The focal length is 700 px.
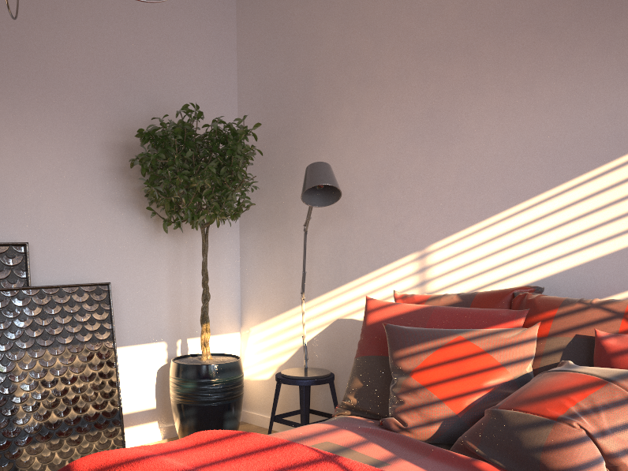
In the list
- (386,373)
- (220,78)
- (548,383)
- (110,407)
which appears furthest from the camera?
(220,78)

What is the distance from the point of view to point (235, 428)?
3.99 metres

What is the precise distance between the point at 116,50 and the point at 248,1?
100cm

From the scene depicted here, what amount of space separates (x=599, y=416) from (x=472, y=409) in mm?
544

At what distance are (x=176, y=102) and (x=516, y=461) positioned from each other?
3.12 metres

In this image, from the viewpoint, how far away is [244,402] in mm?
4695

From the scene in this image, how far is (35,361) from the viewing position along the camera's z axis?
137 inches

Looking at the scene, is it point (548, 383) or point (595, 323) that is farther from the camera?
point (595, 323)

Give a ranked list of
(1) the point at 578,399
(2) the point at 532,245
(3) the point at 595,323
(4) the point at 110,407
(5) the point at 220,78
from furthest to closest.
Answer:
1. (5) the point at 220,78
2. (4) the point at 110,407
3. (2) the point at 532,245
4. (3) the point at 595,323
5. (1) the point at 578,399

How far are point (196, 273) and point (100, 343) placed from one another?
0.90 m

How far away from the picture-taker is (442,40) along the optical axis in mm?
3595

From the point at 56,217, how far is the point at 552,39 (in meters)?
2.65

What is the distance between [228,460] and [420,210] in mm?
1997

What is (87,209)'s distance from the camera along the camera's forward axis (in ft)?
12.9

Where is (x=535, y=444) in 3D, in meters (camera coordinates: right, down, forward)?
(0.64, 0.61, 2.02)

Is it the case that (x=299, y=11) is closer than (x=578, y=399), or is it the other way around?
(x=578, y=399)

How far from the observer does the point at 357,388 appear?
9.66 ft

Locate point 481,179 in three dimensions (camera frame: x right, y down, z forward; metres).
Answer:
(0.80, -0.27, 3.43)

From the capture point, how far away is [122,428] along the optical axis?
3762 millimetres

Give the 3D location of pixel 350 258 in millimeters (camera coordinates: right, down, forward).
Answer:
(209, 133, 4019)

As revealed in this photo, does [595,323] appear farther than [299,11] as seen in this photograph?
No

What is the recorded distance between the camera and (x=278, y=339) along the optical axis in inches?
175

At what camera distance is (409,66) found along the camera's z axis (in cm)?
374
